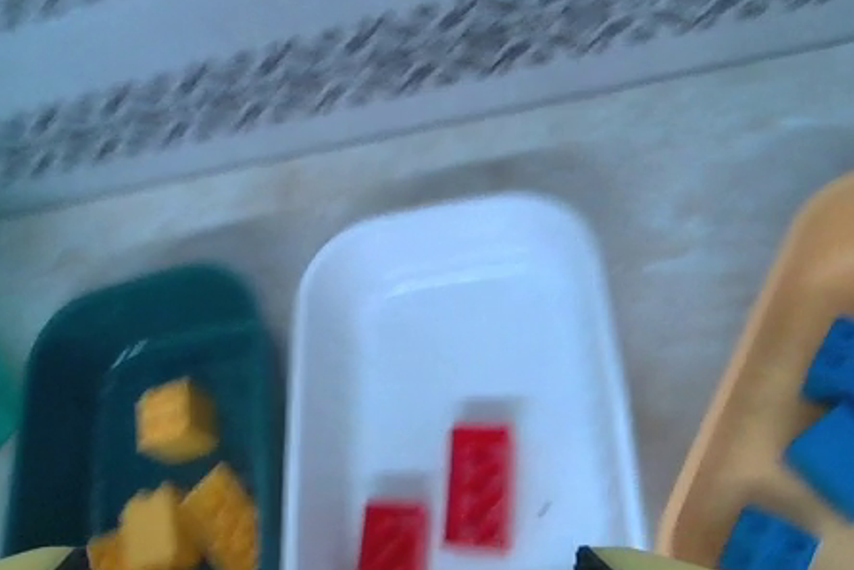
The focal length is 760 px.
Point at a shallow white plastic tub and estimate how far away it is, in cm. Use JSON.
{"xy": [439, 310], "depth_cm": 45.9}
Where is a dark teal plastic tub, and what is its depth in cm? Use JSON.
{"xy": [52, 407], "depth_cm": 48.2}
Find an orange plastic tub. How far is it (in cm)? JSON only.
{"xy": [733, 407], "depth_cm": 34.4}
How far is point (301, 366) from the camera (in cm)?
41.0
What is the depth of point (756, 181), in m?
0.429
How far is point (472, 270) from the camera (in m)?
0.456
